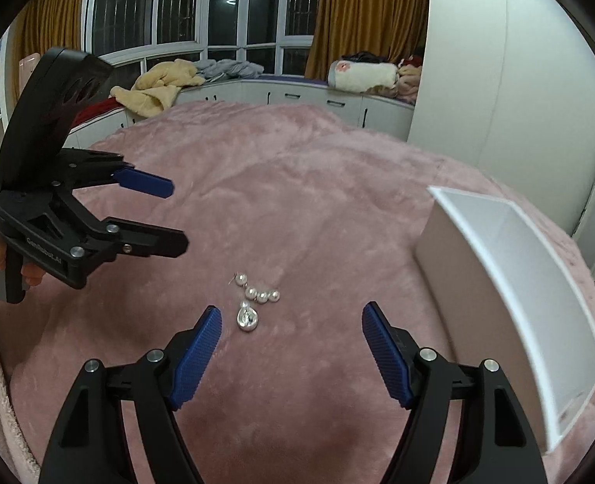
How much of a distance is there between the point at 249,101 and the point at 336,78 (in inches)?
32.12

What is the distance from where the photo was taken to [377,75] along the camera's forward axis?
3.713ft

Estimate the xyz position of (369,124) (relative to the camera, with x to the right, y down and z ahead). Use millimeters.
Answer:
(471, -767, 1367)

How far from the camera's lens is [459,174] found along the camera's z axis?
1.564 ft

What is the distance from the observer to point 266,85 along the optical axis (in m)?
1.591

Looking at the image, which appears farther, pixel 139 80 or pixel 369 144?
pixel 139 80

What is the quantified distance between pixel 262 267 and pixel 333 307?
84 millimetres

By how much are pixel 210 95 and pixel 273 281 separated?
5.978 ft

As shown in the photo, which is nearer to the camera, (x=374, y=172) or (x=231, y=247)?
(x=231, y=247)

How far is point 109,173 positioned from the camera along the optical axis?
0.144 m

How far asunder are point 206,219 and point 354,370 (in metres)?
0.230

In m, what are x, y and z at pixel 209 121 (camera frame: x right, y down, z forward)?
(-0.265, -0.366, 0.622)

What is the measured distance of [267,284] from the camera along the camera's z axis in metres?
0.234

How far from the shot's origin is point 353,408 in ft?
0.499

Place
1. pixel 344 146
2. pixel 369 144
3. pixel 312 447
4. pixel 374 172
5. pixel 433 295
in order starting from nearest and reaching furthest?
pixel 312 447 < pixel 433 295 < pixel 374 172 < pixel 344 146 < pixel 369 144

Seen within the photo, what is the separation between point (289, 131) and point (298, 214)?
292 millimetres

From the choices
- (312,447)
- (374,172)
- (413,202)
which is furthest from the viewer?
(374,172)

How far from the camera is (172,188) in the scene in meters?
0.195

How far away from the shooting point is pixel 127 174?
160 millimetres

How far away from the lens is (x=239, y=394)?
157 millimetres

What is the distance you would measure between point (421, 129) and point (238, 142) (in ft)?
3.197

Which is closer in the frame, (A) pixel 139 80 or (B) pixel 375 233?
(B) pixel 375 233

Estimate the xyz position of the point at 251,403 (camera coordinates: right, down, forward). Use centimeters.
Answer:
(-3.5, 12.5, 15.2)
